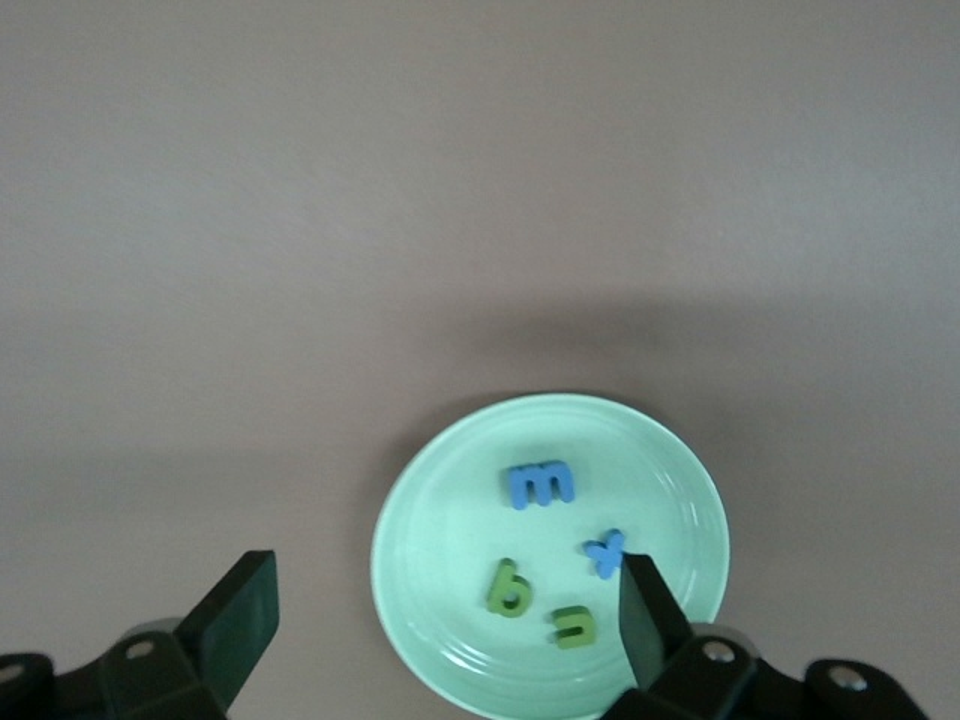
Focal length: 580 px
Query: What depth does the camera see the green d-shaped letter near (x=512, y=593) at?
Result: 35 cm.
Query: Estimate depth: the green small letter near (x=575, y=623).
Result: 35 cm.
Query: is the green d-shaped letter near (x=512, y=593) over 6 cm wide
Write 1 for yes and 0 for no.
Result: 0
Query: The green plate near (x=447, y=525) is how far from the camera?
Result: 34 cm.
